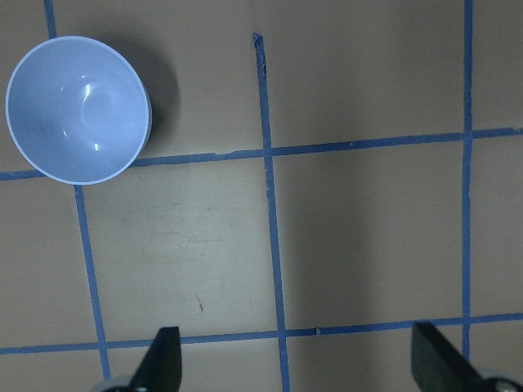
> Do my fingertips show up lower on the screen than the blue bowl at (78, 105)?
Yes.
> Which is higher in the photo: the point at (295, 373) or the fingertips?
The fingertips.
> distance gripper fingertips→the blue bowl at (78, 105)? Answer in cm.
About 40.8 cm.
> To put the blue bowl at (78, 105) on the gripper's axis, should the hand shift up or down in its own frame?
Up.
